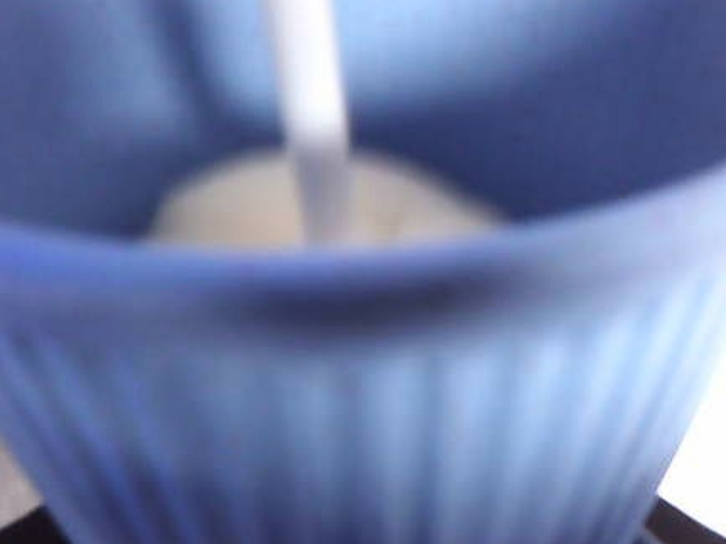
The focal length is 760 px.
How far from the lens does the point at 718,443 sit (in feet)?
2.06

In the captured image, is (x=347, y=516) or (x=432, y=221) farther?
(x=432, y=221)

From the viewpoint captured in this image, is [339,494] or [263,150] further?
[263,150]

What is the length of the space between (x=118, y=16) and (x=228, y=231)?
32 mm

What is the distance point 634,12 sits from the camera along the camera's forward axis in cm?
9.4

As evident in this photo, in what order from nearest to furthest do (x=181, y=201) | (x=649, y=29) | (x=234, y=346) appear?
(x=234, y=346), (x=649, y=29), (x=181, y=201)

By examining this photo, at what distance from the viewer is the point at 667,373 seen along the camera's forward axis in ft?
0.20

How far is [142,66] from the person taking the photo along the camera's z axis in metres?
0.11

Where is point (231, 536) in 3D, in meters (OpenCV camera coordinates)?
(-0.011, 0.022, 0.062)

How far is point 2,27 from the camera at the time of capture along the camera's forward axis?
0.293ft

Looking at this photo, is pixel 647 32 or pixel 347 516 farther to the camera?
pixel 647 32

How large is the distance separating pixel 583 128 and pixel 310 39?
0.04 meters

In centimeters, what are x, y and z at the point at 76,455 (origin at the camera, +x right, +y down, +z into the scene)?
(-2.3, 1.5, 6.1)

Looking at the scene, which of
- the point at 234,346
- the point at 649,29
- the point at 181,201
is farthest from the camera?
the point at 181,201

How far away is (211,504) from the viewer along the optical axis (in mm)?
60

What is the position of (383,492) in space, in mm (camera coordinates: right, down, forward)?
(2, 17, 58)

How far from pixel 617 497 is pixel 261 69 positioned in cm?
7.7

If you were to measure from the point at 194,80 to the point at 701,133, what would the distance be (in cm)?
6.8

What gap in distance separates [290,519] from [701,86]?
0.07 metres

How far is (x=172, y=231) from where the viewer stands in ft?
0.37

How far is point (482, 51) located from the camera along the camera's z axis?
4.31 inches

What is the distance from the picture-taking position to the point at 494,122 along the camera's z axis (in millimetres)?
113

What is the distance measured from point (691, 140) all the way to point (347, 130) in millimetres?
52
